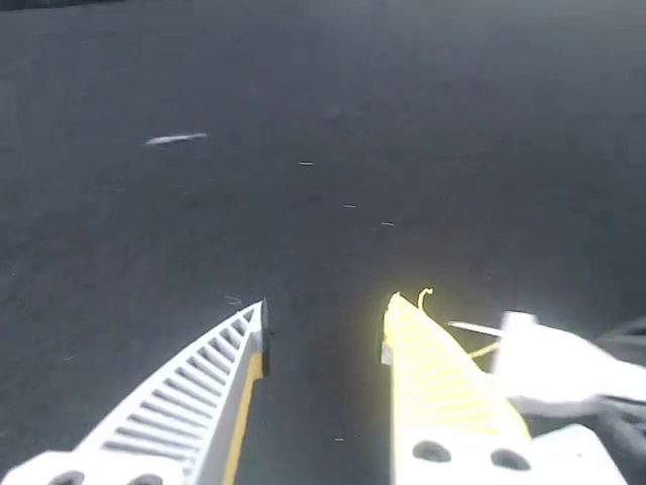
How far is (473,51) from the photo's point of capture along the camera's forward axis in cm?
36.4

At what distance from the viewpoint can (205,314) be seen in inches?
8.40

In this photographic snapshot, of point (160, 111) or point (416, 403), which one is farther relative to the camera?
point (160, 111)

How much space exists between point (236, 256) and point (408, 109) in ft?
0.539

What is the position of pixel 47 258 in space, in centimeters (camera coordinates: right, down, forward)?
(-12.9, 1.1, 22.6)

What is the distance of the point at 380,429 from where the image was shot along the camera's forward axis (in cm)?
18.8

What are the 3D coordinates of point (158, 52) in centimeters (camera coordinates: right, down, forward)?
(-11.3, -13.5, 34.2)

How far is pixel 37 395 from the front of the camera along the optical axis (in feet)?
0.611

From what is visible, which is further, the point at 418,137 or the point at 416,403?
the point at 418,137

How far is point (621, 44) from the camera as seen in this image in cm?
38.4

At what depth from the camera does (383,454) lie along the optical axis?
7.17 inches

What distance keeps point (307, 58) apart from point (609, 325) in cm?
26.2

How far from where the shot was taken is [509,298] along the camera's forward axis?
0.751 feet

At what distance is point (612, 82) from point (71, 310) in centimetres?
39.6

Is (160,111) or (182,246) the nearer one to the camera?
(182,246)

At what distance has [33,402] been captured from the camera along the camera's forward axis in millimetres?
185

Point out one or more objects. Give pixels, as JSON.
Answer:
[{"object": "held plug", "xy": [539, 356]}]

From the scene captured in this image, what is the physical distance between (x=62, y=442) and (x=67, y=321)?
0.172 feet
